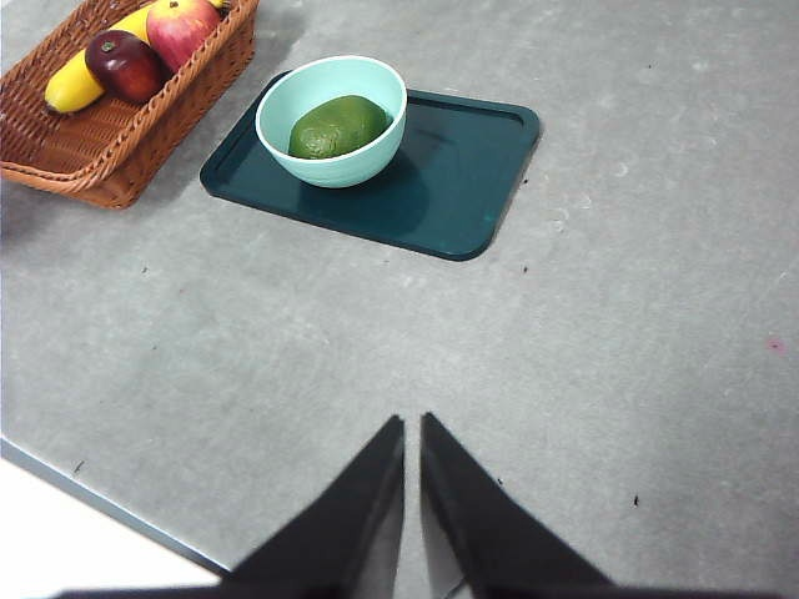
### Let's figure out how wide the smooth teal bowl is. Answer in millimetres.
115

